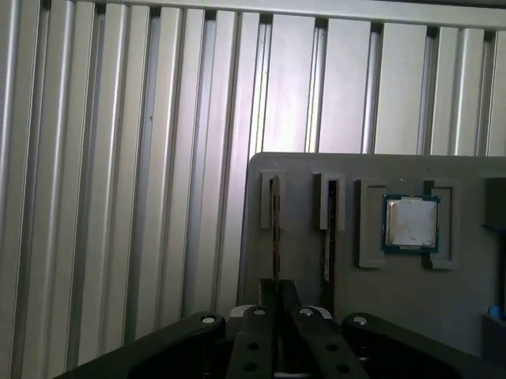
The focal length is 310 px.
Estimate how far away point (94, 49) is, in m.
0.222
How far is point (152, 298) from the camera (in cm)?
22.1
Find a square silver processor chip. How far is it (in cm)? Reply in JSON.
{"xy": [412, 216], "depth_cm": 19.8}
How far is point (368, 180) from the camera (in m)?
0.201
